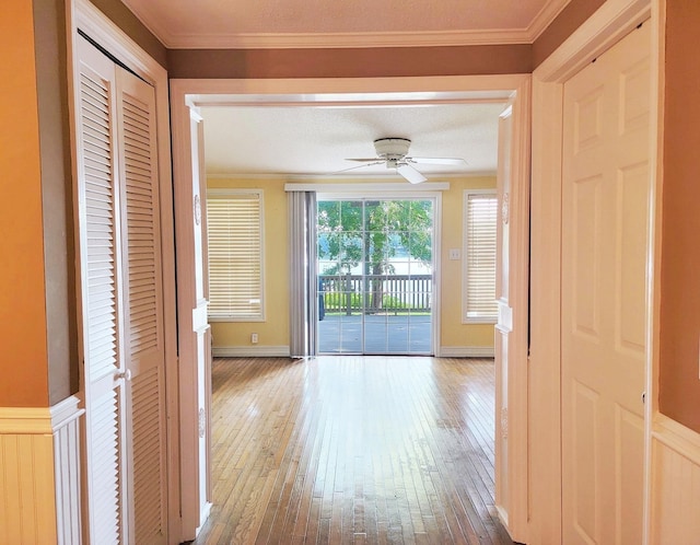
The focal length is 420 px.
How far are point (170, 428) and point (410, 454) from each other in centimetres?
174

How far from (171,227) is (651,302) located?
195 cm

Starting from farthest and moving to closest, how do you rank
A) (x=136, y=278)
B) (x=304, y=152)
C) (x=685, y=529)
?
1. (x=304, y=152)
2. (x=136, y=278)
3. (x=685, y=529)

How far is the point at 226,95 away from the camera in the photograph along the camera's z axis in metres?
2.07

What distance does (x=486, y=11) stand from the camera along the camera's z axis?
179 centimetres

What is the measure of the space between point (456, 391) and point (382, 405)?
915 millimetres

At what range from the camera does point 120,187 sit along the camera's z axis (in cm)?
169

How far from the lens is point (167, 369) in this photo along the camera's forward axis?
6.79ft

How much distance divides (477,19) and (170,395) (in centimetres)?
225

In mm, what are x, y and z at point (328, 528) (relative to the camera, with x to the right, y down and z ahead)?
(-113, 1356, 2244)

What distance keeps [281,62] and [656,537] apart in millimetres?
2282

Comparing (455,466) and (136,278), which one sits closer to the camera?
(136,278)

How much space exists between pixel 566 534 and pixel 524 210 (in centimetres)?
152

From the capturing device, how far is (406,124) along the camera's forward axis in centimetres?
340

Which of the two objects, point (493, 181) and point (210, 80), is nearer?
point (210, 80)

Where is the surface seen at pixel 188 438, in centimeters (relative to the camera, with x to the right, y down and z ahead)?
(-81, 83, 212)

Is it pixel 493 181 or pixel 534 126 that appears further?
pixel 493 181

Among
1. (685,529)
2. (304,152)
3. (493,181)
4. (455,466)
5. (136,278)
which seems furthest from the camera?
(493,181)

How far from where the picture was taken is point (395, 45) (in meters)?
2.00

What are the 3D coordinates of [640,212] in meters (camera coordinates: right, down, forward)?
(0.99, -0.20, 1.44)

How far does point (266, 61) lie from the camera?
6.68 feet

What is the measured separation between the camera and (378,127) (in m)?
3.50

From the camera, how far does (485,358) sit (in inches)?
227
